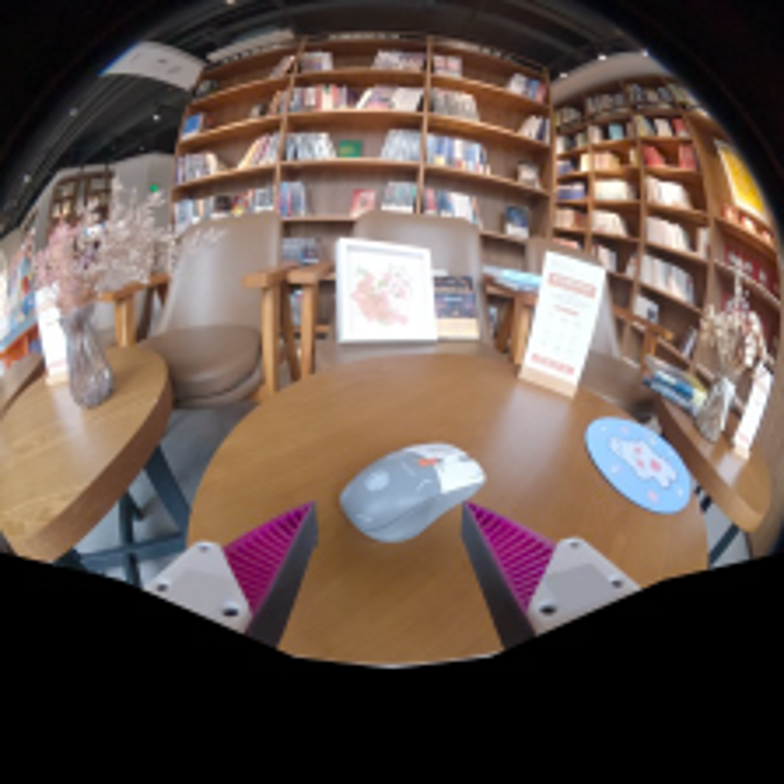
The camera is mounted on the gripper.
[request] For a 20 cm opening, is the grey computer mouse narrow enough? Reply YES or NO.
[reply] YES
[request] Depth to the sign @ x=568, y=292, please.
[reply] Approx. 39.9 cm
